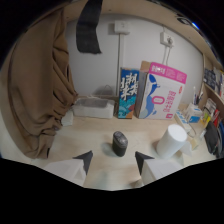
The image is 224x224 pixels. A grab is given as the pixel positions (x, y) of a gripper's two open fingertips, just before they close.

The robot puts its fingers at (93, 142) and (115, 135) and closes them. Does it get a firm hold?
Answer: No

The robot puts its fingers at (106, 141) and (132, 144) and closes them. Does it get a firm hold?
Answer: Yes

